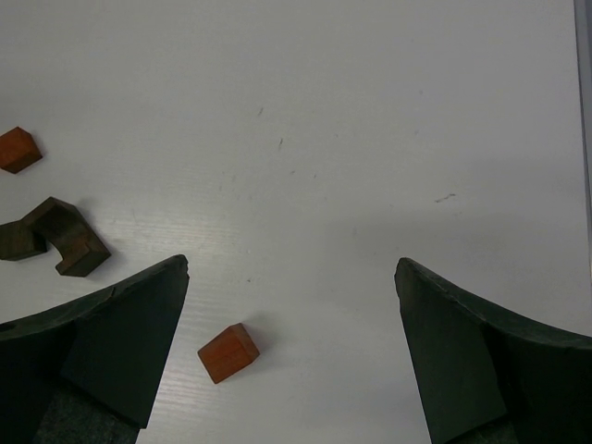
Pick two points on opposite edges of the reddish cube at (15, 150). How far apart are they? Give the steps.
Physical size ~ 3.2 cm
Opposite edges: (6, 133), (25, 167)
Size in pixels = sqrt((25 - 6)**2 + (167 - 133)**2) = 39 px
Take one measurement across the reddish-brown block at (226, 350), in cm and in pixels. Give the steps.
Physical size ~ 2.9 cm
Opposite edges: (217, 336), (238, 370)
Size in pixels = sqrt((238 - 217)**2 + (370 - 336)**2) = 40 px
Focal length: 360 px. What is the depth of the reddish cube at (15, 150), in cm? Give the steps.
Depth = focal length * physical size / size in pixels = 360 * 3.2 / 39 = 29.5 cm
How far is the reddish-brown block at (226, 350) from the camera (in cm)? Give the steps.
Depth = focal length * physical size / size in pixels = 360 * 2.9 / 40 = 26.1 cm
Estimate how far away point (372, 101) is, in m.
0.329
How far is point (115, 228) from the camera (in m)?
0.310
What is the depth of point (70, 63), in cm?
34.4
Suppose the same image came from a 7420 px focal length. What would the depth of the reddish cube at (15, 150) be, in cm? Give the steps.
Depth = focal length * physical size / size in pixels = 7420 * 3.2 / 39 = 608.8 cm
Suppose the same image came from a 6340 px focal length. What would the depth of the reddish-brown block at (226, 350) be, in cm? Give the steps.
Depth = focal length * physical size / size in pixels = 6340 * 2.9 / 40 = 459.6 cm
